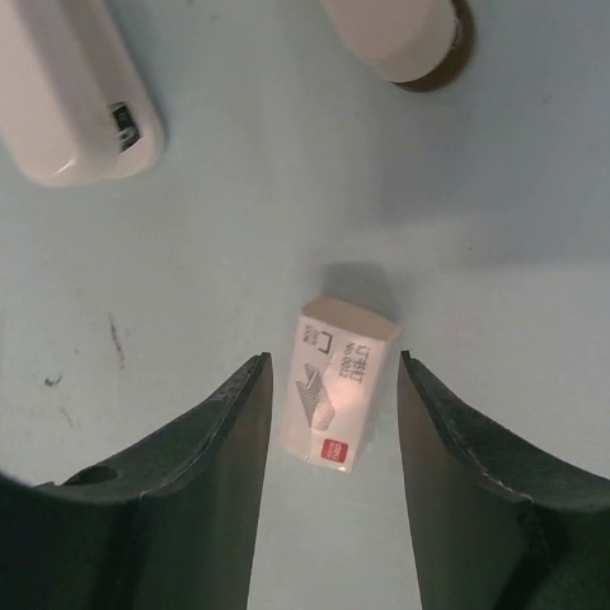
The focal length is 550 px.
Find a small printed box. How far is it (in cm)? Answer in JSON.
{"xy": [339, 381], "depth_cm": 17.5}
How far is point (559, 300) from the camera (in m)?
0.163
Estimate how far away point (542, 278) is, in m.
0.162
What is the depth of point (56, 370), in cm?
24.0
